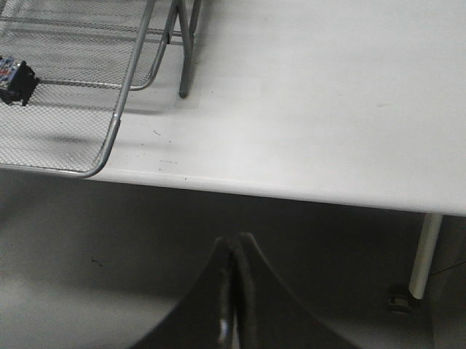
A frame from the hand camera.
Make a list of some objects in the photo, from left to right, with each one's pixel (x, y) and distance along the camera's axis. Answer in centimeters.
- small black electronic device: [18, 81]; 32.5 cm
- metal mesh rack: [87, 56]; 47.4 cm

